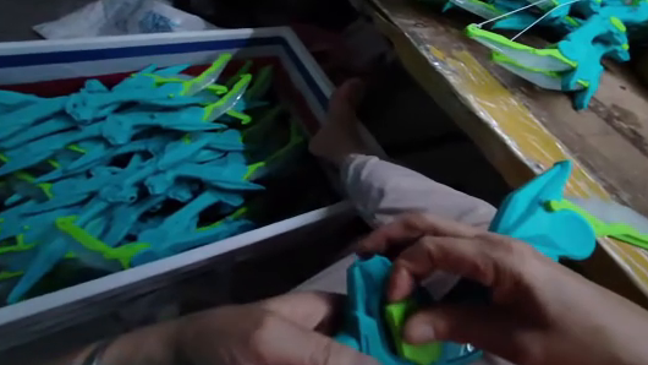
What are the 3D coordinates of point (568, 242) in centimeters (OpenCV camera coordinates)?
(17.6, 5.4, 29.2)

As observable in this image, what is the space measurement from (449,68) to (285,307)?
0.46 meters

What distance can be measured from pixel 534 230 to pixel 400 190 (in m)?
0.22

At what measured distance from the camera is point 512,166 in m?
0.49

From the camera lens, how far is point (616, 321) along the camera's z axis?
7.65 inches

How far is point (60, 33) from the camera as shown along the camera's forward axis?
1.24 meters

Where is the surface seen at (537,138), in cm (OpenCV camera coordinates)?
(28.6, -7.7, 49.5)

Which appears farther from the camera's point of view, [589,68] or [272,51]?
[272,51]

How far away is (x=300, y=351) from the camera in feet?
0.71

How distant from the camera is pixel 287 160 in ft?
2.96

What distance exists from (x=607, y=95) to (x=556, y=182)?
1.512 feet

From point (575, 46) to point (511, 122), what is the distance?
193mm

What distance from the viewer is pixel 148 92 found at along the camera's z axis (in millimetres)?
802

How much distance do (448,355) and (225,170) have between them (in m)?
0.70

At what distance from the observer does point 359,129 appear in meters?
0.76

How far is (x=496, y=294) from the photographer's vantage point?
210mm

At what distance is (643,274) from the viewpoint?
42.8 centimetres

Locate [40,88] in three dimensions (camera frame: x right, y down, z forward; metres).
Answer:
(-0.600, -0.264, 0.794)

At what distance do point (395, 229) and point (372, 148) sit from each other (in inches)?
19.72
